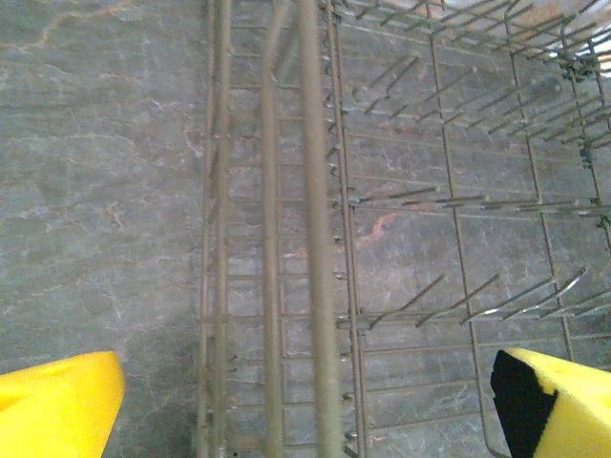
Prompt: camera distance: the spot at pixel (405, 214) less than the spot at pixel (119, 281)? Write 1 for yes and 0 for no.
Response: 0

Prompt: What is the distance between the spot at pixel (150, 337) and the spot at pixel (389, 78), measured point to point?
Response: I get 34.8 cm.

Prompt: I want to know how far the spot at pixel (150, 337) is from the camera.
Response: Looks like 27.3 cm.

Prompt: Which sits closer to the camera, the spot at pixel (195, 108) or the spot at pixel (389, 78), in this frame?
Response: It's the spot at pixel (195, 108).

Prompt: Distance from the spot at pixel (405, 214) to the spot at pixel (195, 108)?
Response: Best guess: 22.0 cm.

